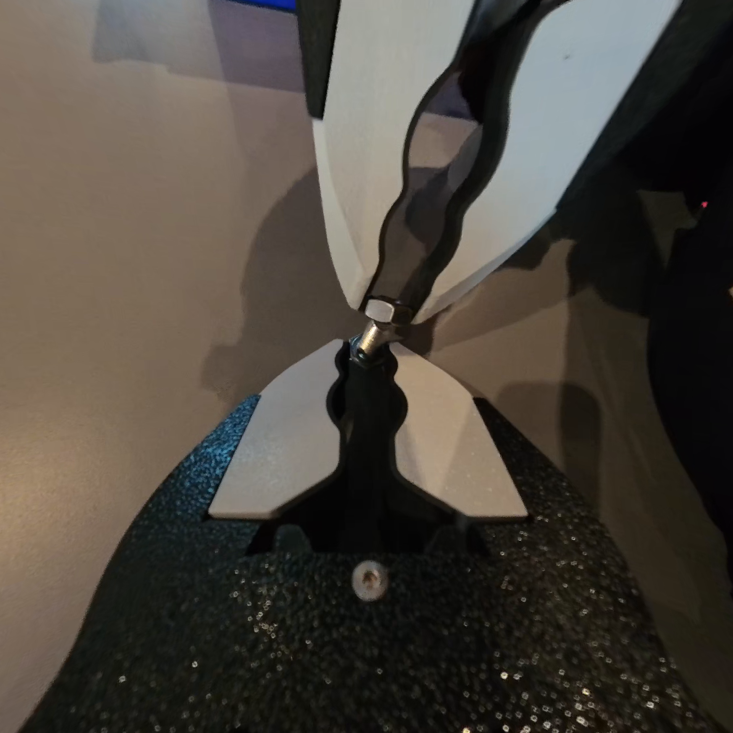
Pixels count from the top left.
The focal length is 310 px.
Let me know the depth of the small dark nut seen at (365, 359).

~13.4 centimetres

Which of these two is further from the camera: the surface at (24, 426), the surface at (396, 604)?

The surface at (24, 426)

In this picture, how far from the camera is the short silver steel hex-head bolt seen at (375, 331)?

~12.0 centimetres

What's the straight distance from the short silver steel hex-head bolt seen at (375, 331) over to the surface at (24, 426)?

~13.7 centimetres

what's the real distance the surface at (379, 190) to the small dark nut seen at (365, 359)

~6.8 centimetres

